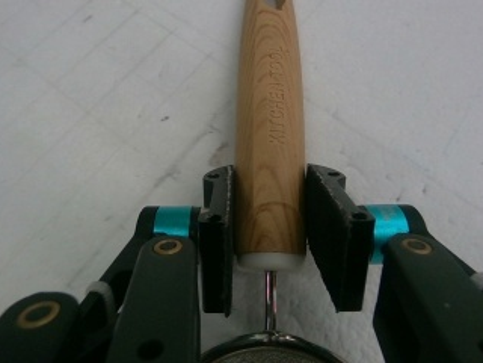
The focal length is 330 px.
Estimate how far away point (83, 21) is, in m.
0.134
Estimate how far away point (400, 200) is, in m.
0.113
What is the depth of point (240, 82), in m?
0.107
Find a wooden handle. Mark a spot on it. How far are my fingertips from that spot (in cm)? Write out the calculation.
Where the fingertips would meet: at (262, 200), depth ≈ 11.2 cm
Wooden handle: at (269, 165), depth ≈ 9.0 cm
Forward = object depth - fingertip depth = 9.0 - 11.2 = -2.2 cm
Right of the fingertips ≈ 0.0 cm
Down from the fingertips ≈ -1.1 cm
Distance = √(forward² + right² + down²) = √((-2.2)² + 0.0² + (-1.1)²) = 2.5 cm
